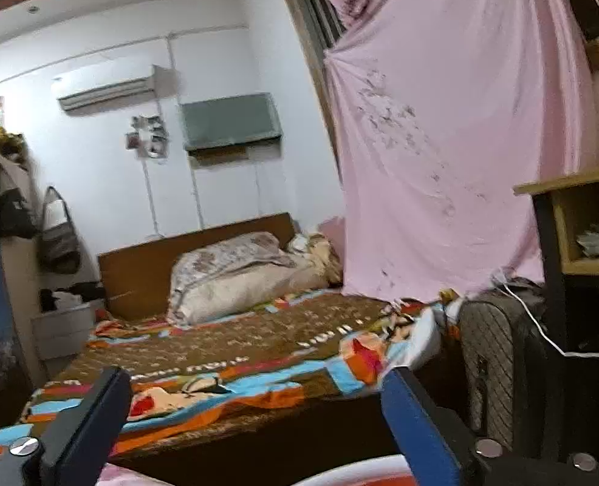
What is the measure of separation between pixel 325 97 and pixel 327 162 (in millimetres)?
387

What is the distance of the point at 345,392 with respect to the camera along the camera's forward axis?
0.663 m

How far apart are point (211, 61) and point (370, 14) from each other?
181.5cm

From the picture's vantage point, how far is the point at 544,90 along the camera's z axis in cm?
72.7

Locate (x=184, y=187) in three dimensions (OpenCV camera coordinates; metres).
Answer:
(-0.828, -0.417, 2.629)

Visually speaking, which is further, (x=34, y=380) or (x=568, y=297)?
(x=34, y=380)

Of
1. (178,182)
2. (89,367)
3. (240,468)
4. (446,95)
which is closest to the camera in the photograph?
(240,468)

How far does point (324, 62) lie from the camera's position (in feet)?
6.219

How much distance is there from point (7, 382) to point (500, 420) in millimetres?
1891

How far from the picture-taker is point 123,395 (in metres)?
0.096

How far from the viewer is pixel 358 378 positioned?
688mm

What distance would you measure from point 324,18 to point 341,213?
1107mm

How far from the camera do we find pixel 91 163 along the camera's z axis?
2.428m

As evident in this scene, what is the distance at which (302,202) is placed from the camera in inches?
103.75

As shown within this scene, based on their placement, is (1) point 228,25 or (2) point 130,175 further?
(1) point 228,25

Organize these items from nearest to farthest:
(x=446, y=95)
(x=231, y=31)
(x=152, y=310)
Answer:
1. (x=446, y=95)
2. (x=152, y=310)
3. (x=231, y=31)

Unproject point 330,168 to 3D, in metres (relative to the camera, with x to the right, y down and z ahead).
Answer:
(0.180, -0.425, 2.120)

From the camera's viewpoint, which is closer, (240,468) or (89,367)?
(240,468)

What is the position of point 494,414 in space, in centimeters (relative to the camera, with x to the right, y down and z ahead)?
(42.1, 34.5, 64.7)

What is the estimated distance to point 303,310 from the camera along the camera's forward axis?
165.0 centimetres

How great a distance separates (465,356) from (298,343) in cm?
54.6

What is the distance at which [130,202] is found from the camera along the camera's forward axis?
2.503 meters

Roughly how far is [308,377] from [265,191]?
2196mm
